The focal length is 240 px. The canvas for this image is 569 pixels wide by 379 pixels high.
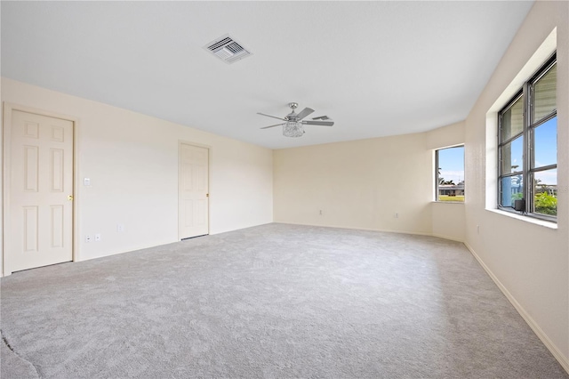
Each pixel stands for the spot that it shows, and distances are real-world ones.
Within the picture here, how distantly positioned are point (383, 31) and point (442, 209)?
4502 millimetres

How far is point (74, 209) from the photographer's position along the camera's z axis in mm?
3568

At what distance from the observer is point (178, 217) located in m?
5.02

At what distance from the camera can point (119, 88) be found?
10.7 ft

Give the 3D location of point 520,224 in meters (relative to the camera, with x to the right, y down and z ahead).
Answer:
(2.07, 0.31, 2.13)

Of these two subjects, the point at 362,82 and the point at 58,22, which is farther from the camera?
the point at 362,82

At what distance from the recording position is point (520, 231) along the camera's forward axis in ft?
6.98

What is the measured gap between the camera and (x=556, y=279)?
155cm

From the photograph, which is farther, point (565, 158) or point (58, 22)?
point (58, 22)

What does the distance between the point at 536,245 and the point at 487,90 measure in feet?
7.47

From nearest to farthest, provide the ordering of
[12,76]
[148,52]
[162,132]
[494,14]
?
[494,14] → [148,52] → [12,76] → [162,132]

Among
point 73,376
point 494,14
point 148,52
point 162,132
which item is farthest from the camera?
point 162,132

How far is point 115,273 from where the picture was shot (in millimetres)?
3039

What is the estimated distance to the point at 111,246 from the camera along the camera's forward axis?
12.9ft

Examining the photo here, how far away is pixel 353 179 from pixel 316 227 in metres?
1.67

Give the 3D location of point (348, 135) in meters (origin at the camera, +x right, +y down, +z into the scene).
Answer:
(1.61, -1.34, 6.05)

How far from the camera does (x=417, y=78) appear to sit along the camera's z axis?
2.97 metres

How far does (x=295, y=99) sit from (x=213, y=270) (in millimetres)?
2663

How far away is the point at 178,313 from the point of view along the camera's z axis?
2.06 meters

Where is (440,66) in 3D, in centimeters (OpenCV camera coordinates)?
(172, -136, 268)

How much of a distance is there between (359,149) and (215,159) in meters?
3.76

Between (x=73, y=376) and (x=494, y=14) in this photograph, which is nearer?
(x=73, y=376)

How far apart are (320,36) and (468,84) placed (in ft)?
7.42
